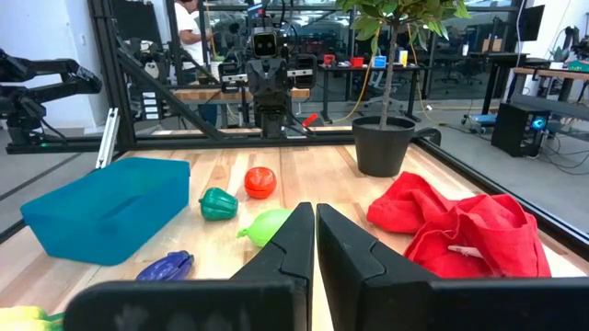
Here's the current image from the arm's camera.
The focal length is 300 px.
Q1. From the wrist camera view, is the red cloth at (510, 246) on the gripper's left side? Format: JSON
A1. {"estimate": false}

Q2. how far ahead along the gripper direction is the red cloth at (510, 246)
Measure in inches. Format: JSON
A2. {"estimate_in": 5.7}

